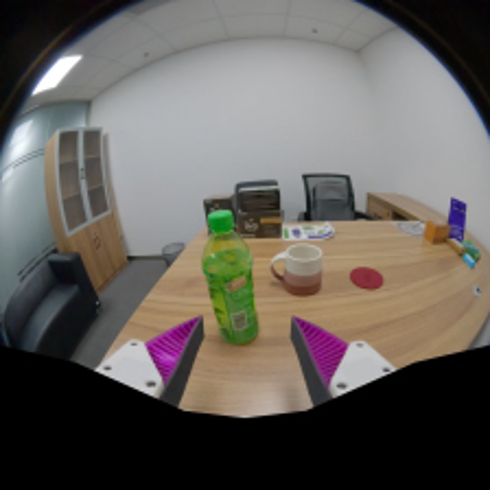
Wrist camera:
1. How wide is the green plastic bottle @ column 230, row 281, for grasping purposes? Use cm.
I'd say 5.4 cm.
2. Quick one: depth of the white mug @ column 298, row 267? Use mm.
Maybe 334 mm.
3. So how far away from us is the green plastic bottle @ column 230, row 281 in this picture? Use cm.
21.2 cm or so.
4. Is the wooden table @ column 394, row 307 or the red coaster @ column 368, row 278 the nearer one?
It looks like the wooden table is nearer.
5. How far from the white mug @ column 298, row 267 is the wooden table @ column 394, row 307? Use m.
They're about 0.220 m apart.
